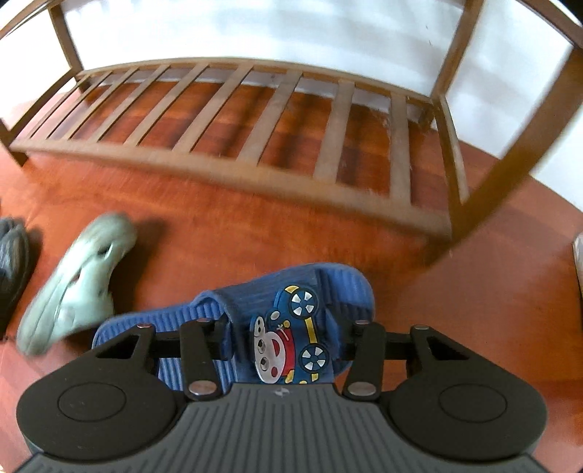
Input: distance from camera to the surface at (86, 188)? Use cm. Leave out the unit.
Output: 28.4
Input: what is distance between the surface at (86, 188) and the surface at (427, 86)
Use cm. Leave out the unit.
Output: 48.2
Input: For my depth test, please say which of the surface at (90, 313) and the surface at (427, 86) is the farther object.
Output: surface at (427, 86)
